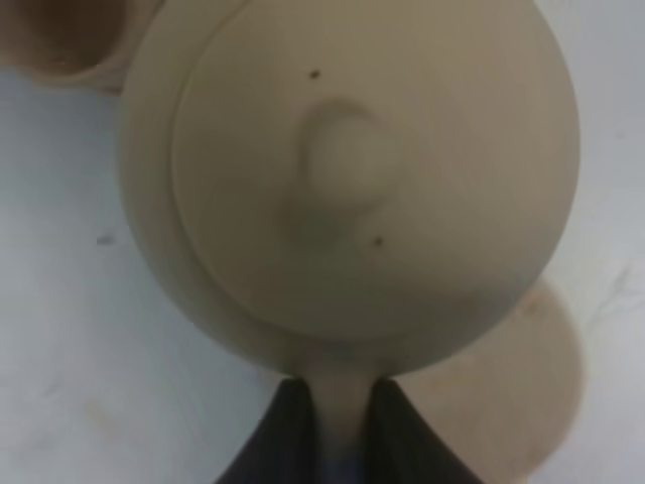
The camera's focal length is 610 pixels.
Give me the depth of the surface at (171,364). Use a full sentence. From where the picture was taken, the surface at (171,364) is about 253 millimetres away.
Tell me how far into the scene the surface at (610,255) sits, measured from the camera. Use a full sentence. Relative to the camera, the surface at (610,255) sits at a depth of 211 millimetres.
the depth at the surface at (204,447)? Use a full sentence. From the lens, the surface at (204,447) is about 264 millimetres away.
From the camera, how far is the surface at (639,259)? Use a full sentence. The camera is separated from the surface at (639,259) by 210 millimetres.
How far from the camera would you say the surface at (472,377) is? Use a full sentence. The surface at (472,377) has a depth from the camera of 222 millimetres.
